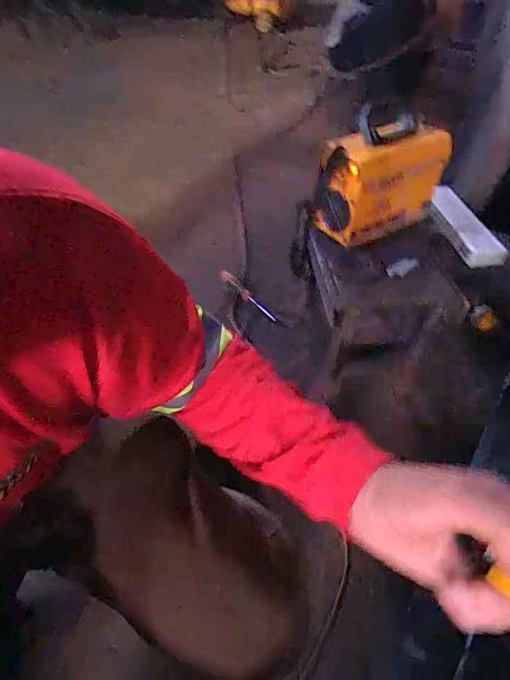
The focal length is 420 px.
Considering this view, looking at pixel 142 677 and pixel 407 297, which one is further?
pixel 407 297

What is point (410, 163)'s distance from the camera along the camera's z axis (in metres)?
0.823

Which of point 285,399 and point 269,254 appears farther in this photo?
point 269,254

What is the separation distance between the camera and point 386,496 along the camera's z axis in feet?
0.839

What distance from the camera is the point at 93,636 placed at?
2.056 feet

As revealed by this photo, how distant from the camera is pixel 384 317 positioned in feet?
3.048

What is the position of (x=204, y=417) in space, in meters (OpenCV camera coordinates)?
(-0.046, 0.070, 0.377)

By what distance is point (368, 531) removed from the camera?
10.66 inches

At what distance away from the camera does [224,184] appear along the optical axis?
3.567ft

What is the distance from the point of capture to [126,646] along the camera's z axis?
2.056 ft

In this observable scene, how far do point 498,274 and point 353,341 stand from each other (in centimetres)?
38.7

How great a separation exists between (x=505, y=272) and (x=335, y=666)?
2.936 feet

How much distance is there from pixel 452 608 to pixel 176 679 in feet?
1.803

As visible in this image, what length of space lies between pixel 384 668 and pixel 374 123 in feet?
3.098

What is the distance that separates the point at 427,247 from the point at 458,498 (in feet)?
2.990

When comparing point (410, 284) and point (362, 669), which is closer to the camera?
point (362, 669)

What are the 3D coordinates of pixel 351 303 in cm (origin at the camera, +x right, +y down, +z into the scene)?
(22.3, -8.3, 95.7)

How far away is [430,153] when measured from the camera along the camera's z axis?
813 mm

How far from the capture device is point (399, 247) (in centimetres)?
105.3

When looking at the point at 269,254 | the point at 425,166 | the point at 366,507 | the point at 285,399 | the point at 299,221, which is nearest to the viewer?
the point at 366,507

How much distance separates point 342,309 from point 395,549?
0.762 metres

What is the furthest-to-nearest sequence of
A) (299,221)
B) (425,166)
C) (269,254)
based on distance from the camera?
(269,254), (299,221), (425,166)

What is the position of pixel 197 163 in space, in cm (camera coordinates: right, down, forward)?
(-15.0, -46.1, 108.8)
